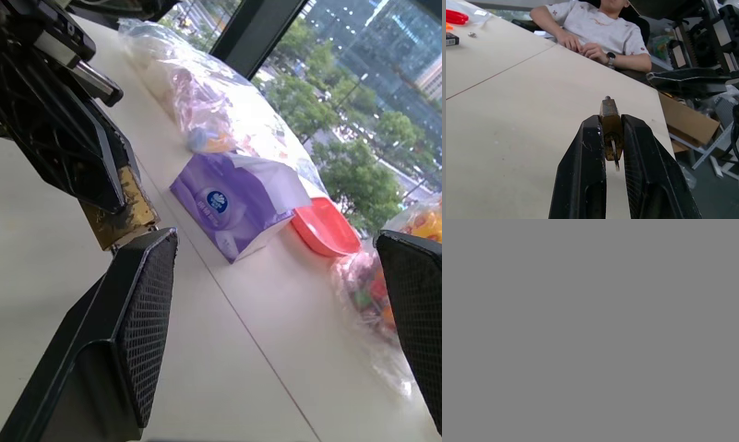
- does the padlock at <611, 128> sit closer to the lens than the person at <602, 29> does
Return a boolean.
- true
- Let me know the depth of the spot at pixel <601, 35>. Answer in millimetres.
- 963 millimetres
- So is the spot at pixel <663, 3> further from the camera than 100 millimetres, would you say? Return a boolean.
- true
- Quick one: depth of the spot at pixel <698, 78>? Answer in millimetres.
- 142 millimetres
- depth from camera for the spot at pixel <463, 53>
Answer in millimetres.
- 401 millimetres
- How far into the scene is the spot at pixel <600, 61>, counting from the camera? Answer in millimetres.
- 868 millimetres
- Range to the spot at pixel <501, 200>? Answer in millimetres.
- 194 millimetres
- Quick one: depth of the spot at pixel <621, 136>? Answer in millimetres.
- 92 millimetres
